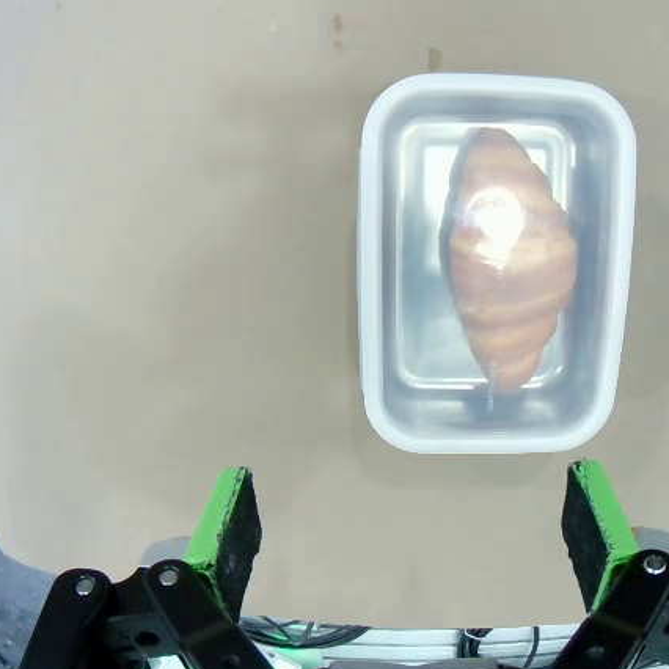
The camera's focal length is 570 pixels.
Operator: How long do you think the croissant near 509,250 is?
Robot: Maybe 13 cm.
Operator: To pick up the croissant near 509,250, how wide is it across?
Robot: Probably around 7 cm.
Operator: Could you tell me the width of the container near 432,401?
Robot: Maybe 14 cm.
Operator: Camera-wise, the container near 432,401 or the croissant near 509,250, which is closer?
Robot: Going with the croissant.
